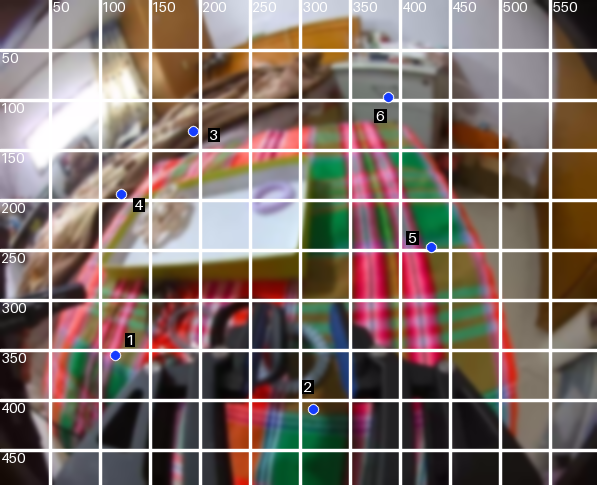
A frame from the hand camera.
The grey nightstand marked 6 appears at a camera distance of 655 mm.
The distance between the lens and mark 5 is 179 mm.
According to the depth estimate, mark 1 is 171 mm from the camera.
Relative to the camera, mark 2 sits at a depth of 123 mm.
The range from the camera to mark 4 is 475 mm.
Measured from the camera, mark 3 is 589 mm away.
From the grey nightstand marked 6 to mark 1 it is 984 mm.
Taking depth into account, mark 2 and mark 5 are 161 mm apart.
